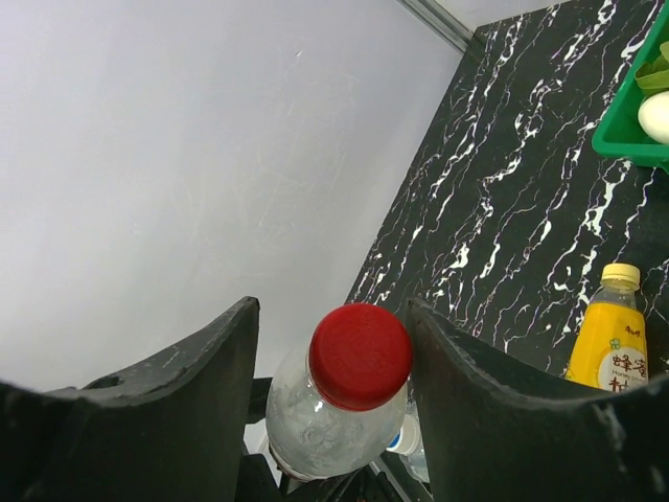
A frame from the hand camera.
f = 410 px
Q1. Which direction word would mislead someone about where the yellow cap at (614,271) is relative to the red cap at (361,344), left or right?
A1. left

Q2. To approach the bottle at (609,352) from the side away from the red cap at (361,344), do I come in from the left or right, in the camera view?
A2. right

